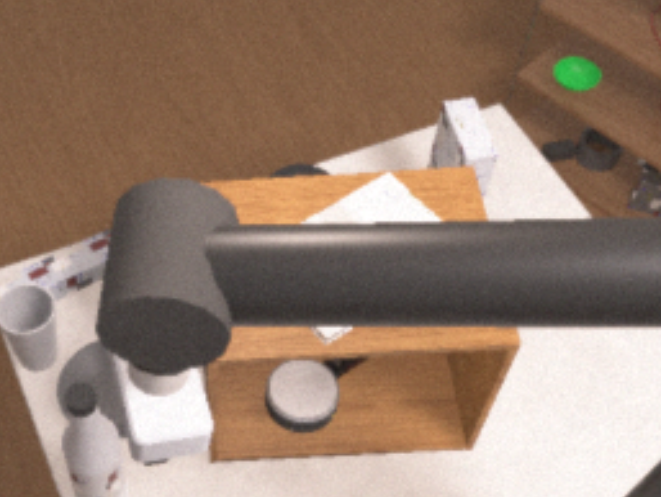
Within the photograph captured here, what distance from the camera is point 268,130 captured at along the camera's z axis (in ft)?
7.942

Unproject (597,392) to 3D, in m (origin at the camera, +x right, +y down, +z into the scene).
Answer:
(0.309, 0.171, 1.280)

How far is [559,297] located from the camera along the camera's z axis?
0.608m

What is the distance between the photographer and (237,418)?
1.203 m

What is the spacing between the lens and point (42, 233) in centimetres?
218.7

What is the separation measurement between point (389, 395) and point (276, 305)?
0.649 meters

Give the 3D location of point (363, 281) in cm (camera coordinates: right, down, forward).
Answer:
(1.9, 1.9, 60.9)

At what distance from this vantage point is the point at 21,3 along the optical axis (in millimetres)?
2631

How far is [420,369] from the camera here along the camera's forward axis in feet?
4.158

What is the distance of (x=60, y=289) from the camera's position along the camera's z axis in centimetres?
127.7

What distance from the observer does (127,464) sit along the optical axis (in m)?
1.161

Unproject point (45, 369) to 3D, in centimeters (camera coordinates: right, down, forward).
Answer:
(-34.7, 14.7, 122.5)

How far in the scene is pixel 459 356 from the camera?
1228mm
